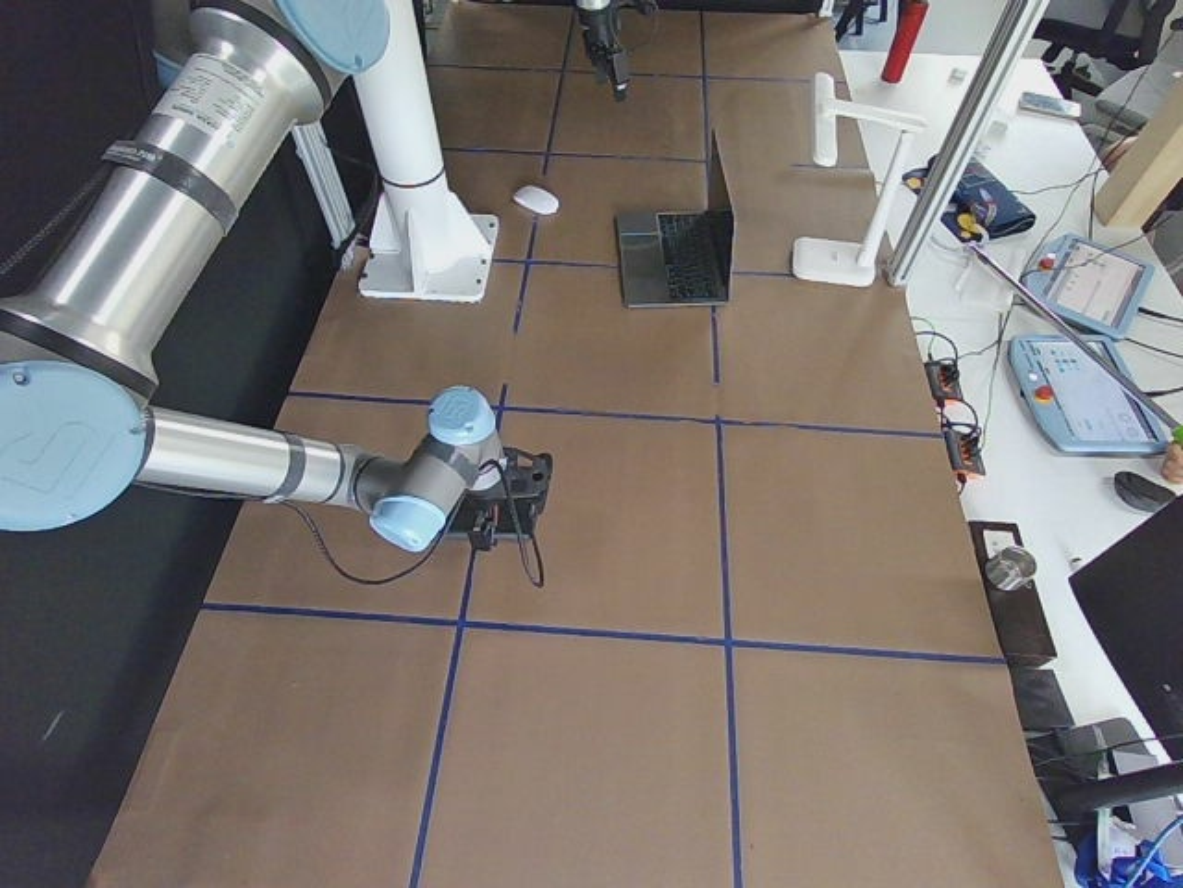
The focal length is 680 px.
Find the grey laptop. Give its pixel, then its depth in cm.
(686, 256), 149.3 cm
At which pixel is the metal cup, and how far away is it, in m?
(1013, 567), 1.092 m
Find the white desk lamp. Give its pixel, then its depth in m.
(814, 261), 1.453 m
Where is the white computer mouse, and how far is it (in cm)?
(540, 200), 156.8 cm
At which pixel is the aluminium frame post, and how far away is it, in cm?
(1013, 30), 102.0 cm
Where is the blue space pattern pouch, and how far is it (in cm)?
(980, 206), 171.9 cm
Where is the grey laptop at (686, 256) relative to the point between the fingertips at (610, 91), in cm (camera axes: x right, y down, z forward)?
16.9, 30.9, 10.2
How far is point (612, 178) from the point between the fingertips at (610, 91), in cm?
27.4
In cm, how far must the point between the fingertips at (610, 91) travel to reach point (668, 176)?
31.6
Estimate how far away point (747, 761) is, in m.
0.92
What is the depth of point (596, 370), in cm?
130.9
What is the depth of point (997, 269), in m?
1.60
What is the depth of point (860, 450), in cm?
120.5
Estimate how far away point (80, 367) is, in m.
0.46
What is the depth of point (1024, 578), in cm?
108.9
